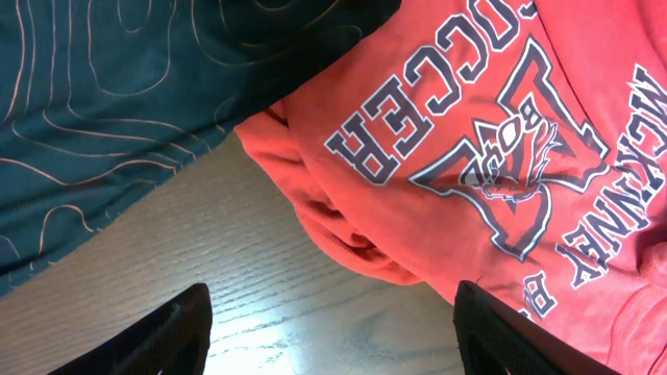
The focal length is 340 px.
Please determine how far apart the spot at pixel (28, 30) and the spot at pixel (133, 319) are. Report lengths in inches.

about 7.7 inches

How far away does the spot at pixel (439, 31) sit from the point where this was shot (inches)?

about 9.7 inches

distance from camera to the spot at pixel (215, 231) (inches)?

about 9.1 inches

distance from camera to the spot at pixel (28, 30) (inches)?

about 8.3 inches

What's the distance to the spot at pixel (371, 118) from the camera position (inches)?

about 9.5 inches

